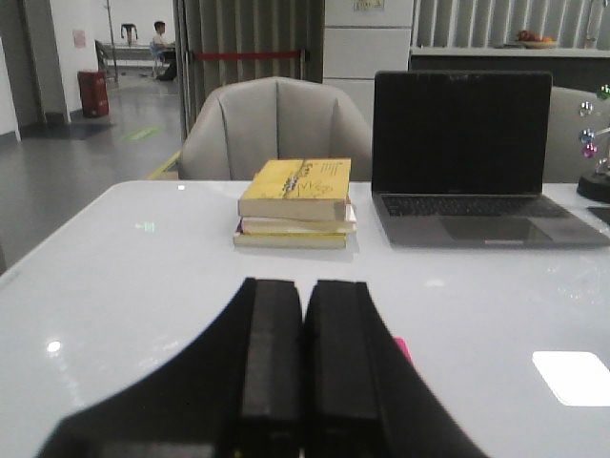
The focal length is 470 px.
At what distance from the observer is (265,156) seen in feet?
3.847

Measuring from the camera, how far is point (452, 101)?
798 millimetres

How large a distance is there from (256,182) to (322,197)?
4.91 inches

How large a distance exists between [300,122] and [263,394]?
1.114m

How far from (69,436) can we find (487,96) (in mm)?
839

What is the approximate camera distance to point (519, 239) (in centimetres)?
64.2

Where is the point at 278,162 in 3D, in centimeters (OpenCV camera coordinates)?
(-4.6, -7.7, 79.9)

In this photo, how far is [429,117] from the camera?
0.803 metres

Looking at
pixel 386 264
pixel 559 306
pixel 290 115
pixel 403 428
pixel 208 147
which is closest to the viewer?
pixel 403 428

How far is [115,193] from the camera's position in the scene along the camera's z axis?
83.7 cm

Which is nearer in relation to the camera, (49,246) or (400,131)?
(49,246)

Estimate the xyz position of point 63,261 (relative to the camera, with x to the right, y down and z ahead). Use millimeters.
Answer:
(-301, 67, 585)

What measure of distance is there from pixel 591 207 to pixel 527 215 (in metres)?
0.152

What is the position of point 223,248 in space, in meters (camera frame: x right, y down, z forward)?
(-0.110, 0.055, 0.626)

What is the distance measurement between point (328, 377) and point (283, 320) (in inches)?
0.87

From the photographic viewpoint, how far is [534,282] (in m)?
0.547

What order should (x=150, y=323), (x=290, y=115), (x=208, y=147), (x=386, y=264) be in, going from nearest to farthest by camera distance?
(x=150, y=323), (x=386, y=264), (x=208, y=147), (x=290, y=115)

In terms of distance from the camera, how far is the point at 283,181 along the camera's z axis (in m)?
0.695

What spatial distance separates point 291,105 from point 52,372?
0.882 m

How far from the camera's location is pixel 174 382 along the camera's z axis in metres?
0.075

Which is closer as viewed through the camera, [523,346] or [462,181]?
[523,346]

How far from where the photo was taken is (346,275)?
1.832 ft

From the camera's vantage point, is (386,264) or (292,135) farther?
(292,135)
